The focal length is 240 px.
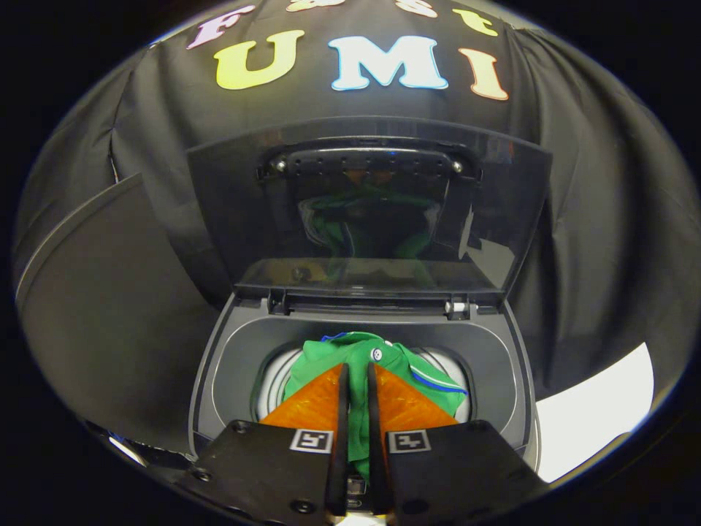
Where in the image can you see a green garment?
[328,354]

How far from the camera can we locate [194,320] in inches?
12.10

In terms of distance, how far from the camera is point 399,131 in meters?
0.158

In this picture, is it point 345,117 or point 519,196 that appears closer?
point 345,117

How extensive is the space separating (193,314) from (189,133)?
73.8cm

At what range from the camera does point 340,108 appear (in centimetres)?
59.0

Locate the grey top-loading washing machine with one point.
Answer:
(225, 365)

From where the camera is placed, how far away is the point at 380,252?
0.244m

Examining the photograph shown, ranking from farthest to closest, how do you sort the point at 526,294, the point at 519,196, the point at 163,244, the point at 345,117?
the point at 526,294
the point at 163,244
the point at 519,196
the point at 345,117

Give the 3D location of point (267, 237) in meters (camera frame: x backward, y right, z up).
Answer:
(-0.244, -0.089, 0.032)

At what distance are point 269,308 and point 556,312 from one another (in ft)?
2.985

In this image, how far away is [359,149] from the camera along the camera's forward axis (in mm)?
170

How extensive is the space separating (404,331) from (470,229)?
13.8cm

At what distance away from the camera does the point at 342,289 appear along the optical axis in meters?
0.282

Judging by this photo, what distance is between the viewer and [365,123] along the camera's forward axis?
15.6 centimetres

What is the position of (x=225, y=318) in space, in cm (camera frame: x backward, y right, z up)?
(-27.7, -16.6, -8.1)

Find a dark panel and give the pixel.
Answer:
(101, 307)

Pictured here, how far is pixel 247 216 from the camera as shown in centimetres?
22.7

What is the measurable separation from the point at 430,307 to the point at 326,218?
167 millimetres

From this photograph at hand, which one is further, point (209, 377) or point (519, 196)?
point (209, 377)
